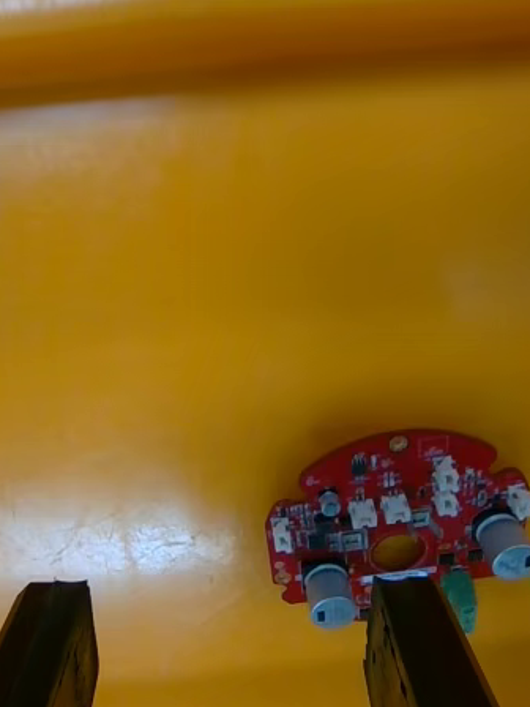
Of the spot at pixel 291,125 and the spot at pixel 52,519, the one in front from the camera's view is the spot at pixel 291,125.
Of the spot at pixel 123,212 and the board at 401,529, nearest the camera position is the spot at pixel 123,212.
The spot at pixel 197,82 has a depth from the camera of seventeen centimetres.
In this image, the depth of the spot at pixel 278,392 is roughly twenty-one centimetres.
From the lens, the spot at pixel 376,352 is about twenty-one centimetres away.
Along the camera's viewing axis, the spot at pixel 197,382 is twenty-one centimetres out.
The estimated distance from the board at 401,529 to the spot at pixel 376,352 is six centimetres.
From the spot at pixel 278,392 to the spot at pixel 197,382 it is three centimetres.
